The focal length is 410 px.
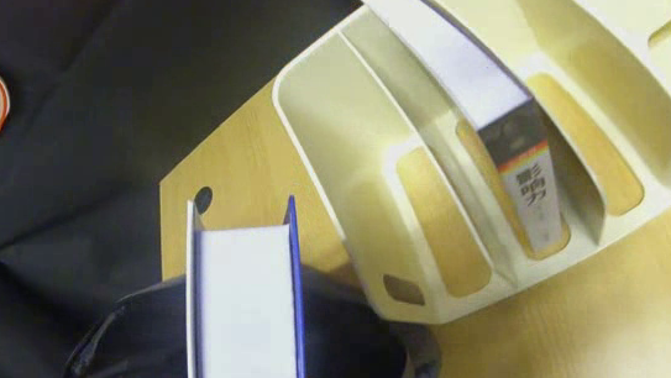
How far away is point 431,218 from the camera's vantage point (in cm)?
42.7

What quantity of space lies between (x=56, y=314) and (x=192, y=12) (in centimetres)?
91.3

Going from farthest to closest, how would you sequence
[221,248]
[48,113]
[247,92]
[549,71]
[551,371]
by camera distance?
1. [247,92]
2. [48,113]
3. [549,71]
4. [551,371]
5. [221,248]

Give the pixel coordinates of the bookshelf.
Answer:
(628, 31)

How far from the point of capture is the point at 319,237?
500mm

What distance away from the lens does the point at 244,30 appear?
54.0cm

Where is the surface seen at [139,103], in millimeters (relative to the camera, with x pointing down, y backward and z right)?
(-170, -587, -315)

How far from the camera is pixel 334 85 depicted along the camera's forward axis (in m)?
0.370

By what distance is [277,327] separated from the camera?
0.371 ft

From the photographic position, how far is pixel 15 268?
0.789 m

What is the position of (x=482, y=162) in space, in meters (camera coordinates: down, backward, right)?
(-0.034, -0.405, 0.159)

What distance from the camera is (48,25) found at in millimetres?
389

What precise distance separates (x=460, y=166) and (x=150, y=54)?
457 millimetres

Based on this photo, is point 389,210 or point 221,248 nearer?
point 221,248

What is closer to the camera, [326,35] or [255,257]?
[255,257]

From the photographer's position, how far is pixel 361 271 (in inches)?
11.67

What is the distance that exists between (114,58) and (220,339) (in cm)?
55.0

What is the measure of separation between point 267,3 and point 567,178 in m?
0.453
